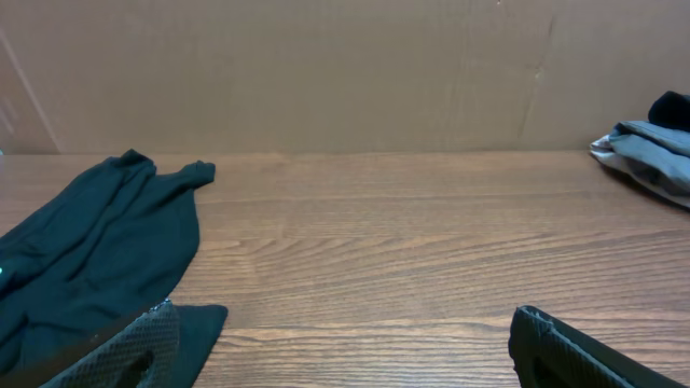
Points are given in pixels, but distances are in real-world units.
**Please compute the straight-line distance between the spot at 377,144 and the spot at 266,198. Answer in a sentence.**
In the real scene, the spot at 377,144 and the spot at 266,198 are separated by 9.4 in, point to point.

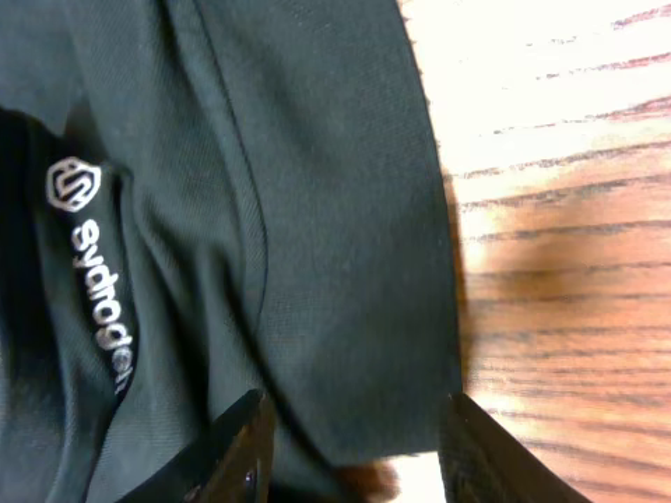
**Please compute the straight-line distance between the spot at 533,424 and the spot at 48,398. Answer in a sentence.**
In the real scene, the spot at 533,424 and the spot at 48,398 are separated by 5.3 in, point to point.

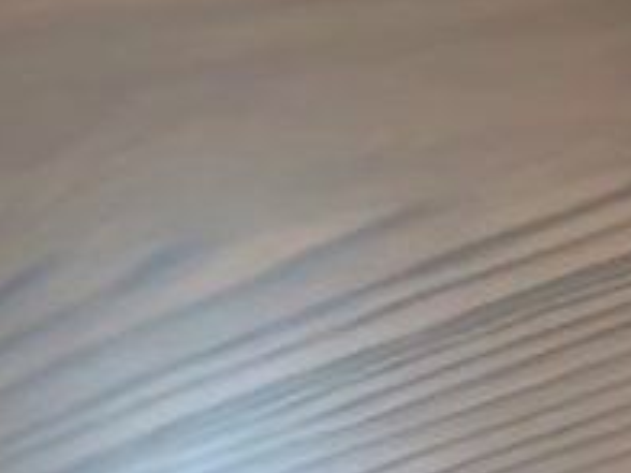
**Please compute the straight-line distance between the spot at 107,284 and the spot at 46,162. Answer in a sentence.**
In the real scene, the spot at 107,284 and the spot at 46,162 are separated by 1.8 in, point to point.

